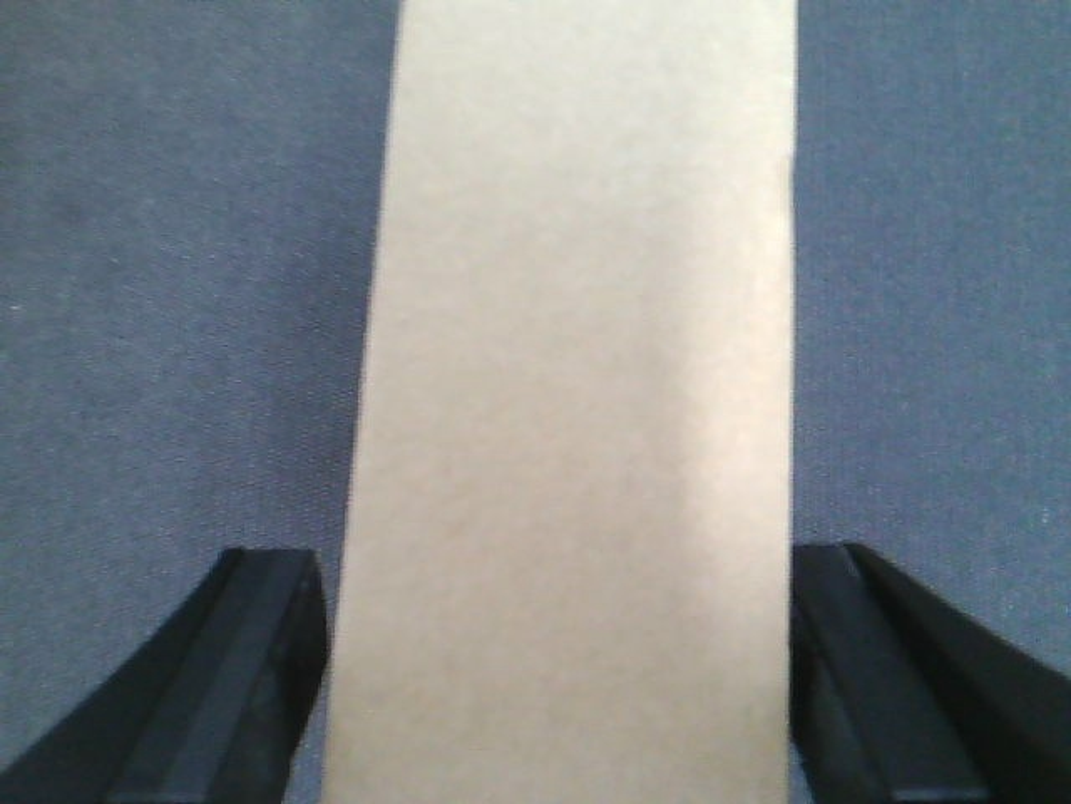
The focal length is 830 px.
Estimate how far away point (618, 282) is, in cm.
9.3
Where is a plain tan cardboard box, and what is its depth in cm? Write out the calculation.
Position in the image: (563, 628)
Endpoints: (363, 399), (788, 404)
Size in the image = √((788 - 363)² + (404 - 399)²) = 425 px
Actual size ≈ 4.8 cm
Distance from the camera = focal length × actual size / size in the image = 830 × 4.8 / 425 = 9.4 cm
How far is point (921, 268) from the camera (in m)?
0.280
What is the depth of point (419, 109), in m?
0.098
